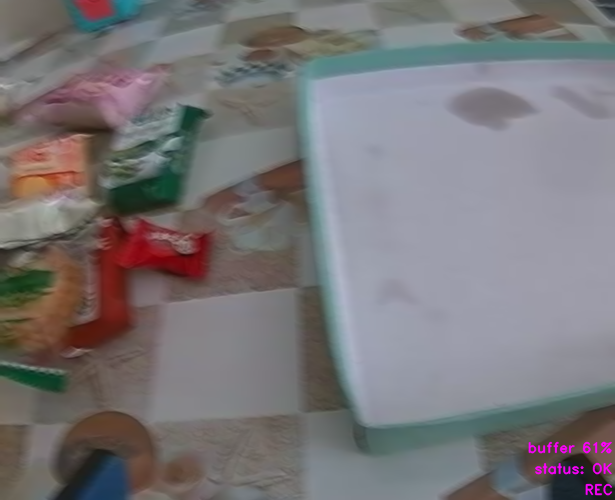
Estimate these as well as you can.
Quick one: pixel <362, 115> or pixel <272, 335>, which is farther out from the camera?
The more distant is pixel <362, 115>.

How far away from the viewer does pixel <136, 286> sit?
Roughly 249 mm from the viewpoint.

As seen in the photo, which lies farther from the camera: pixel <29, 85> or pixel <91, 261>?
Pixel <29, 85> lies farther out.

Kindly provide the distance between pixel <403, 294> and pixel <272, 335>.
Best guess: 60 mm.

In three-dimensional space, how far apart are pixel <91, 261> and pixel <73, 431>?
78 mm or so.

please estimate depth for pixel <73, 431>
Its depth is about 201 mm.

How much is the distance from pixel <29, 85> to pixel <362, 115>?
About 361 mm, straight-line.

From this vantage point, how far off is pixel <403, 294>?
I'd estimate 218 mm.

